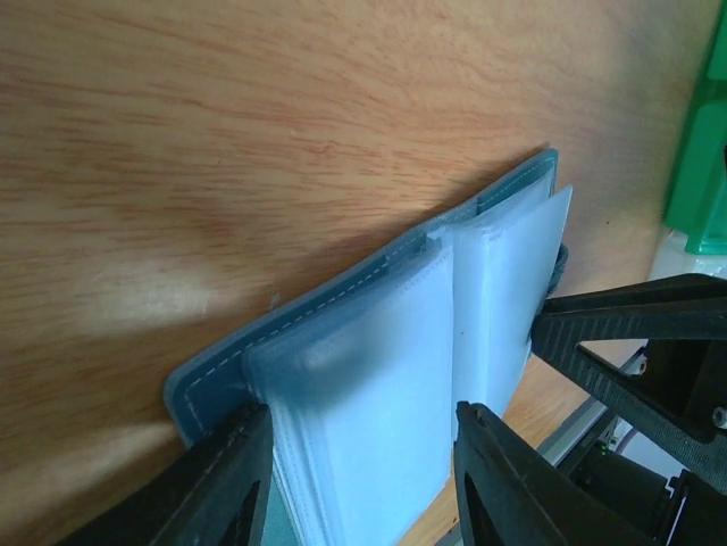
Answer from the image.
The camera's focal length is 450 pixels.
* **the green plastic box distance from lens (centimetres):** 35.2
